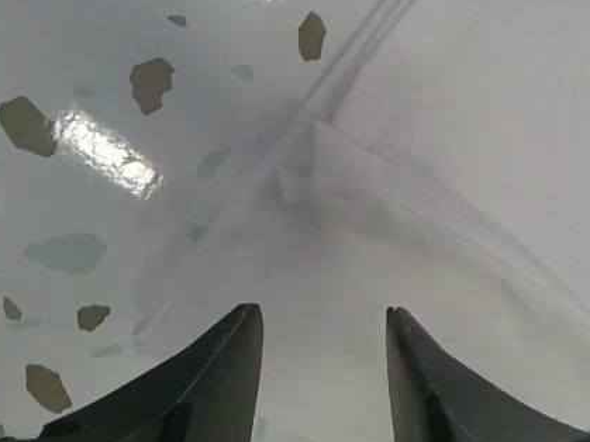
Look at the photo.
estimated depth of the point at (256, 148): 17.6 cm
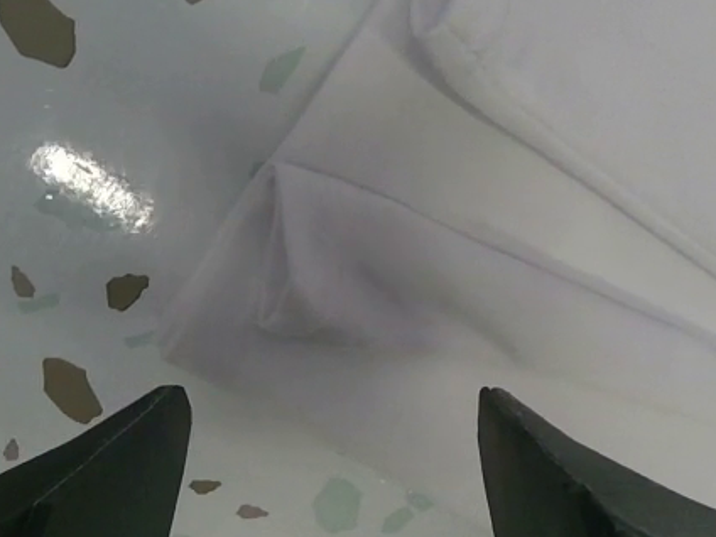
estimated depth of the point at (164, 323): 17.3 cm
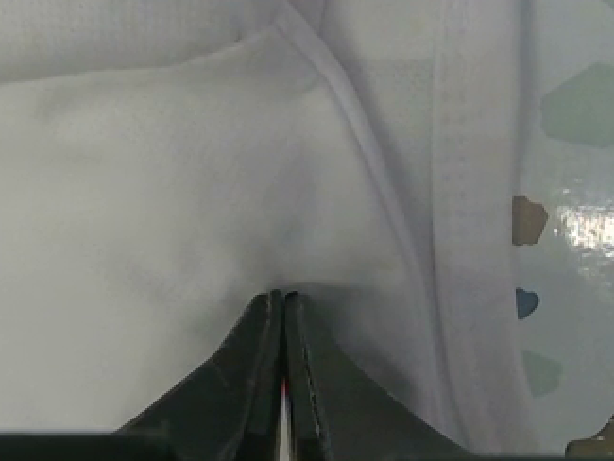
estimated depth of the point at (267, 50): 12.8 cm
